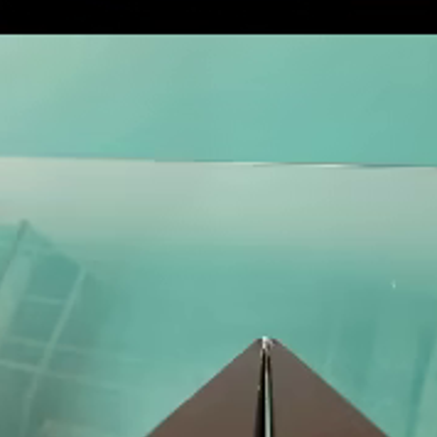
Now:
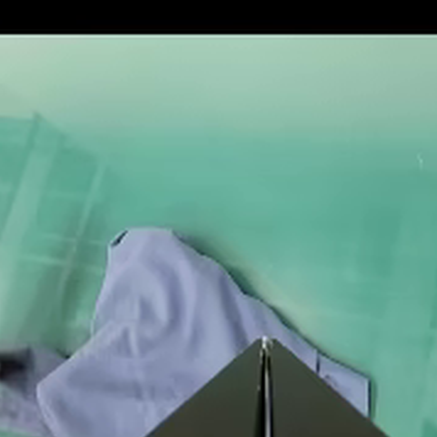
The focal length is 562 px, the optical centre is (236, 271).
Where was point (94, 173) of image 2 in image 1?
[74, 281]
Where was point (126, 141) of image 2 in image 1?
[108, 254]
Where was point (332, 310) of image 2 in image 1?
hidden
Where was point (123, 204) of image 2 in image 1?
[101, 313]
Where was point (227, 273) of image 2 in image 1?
hidden
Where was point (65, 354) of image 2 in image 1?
out of view
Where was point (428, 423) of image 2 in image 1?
out of view
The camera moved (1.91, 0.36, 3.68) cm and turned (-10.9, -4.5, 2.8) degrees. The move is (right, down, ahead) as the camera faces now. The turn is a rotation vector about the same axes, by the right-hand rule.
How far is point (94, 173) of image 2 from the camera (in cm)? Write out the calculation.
In image 1: (74, 281)
Lens distortion: small
Corrected for the turn = (74, 281) rotated by (10.9, 4.5, -2.8) degrees = (117, 181)
Shift in x = 117 - 94 = 23 px
Pixels from centre = 117 - 236 = -119 px
Depth = (focal length * move right - pixels from centre * move ahead) / shift = (562 * 1.91 - (-119) * 3.68) / 23 = (1073.42 - (-437.92)) / 23 = 1511.34 / 23 = 65.7 cm
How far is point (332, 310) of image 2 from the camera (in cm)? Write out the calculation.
In image 1: hidden, so can't triangulate
Depth: about 52.1 cm
